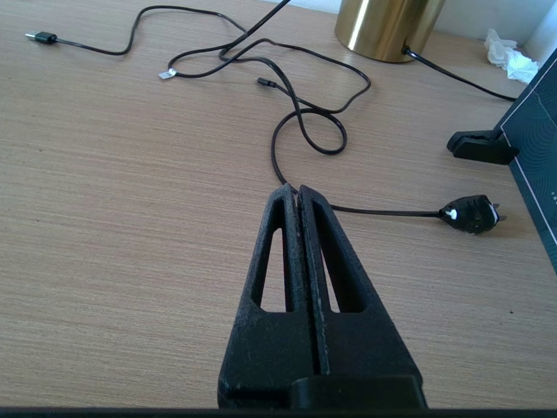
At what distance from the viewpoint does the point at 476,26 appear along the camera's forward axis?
1.803ft

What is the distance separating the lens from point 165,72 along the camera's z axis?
394 mm

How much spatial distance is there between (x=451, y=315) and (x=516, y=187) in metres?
0.179

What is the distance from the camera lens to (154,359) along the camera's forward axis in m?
0.220

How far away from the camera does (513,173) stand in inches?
15.27

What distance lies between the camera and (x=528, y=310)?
0.959 ft

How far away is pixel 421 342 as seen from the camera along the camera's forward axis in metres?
0.260

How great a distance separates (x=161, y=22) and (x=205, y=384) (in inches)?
16.60

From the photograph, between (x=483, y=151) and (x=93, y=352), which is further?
(x=483, y=151)

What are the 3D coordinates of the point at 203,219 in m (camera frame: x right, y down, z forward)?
(-0.059, 0.008, 0.289)

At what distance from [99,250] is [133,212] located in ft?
0.128

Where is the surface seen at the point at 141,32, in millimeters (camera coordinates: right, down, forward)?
(-162, -208, 433)

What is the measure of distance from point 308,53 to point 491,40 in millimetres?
255

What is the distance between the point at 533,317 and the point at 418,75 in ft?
1.016

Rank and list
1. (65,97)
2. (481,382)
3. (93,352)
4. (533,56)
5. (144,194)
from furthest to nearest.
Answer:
(533,56), (65,97), (144,194), (481,382), (93,352)

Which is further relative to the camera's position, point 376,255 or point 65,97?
point 65,97

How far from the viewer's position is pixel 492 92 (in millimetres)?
463

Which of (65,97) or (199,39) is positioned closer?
(65,97)

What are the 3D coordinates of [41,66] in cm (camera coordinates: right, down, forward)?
(-24.2, -14.5, 36.8)

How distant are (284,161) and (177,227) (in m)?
0.118

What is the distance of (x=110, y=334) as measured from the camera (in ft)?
0.738

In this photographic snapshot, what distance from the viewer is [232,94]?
0.388 metres

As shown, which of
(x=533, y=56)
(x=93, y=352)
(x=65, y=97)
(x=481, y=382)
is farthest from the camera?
(x=533, y=56)
